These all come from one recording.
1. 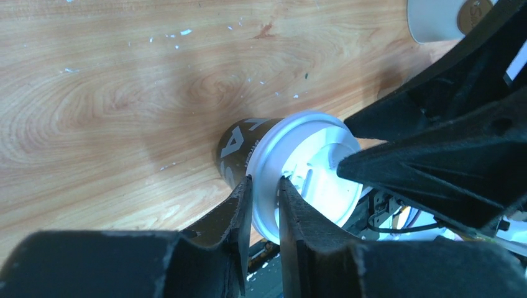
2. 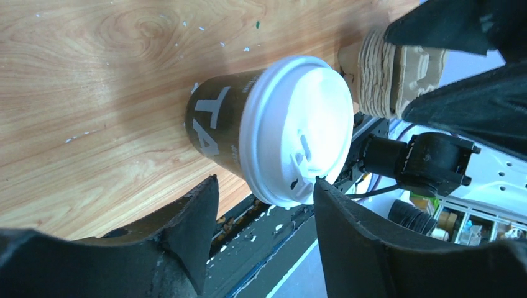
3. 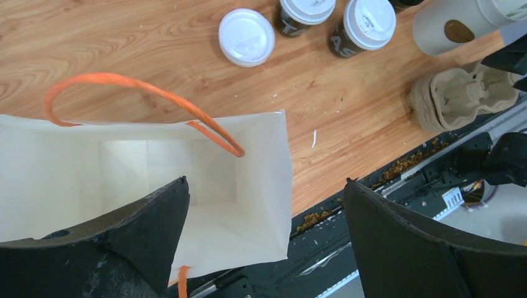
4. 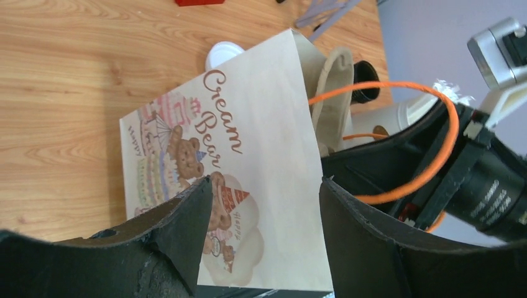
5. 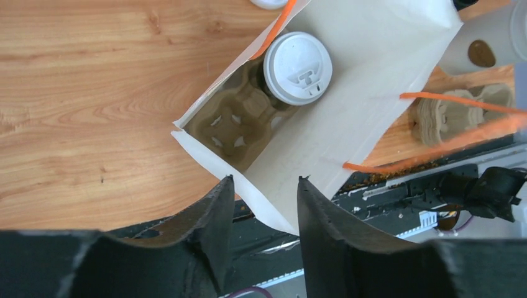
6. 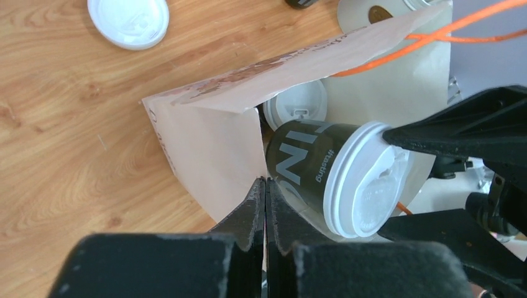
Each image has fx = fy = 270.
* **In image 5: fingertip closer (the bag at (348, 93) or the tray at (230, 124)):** The bag.
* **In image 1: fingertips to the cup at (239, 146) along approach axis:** 5.1 cm.
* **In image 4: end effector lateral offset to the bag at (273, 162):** Right: 0.6 cm.
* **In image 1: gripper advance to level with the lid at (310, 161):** 1.3 cm.
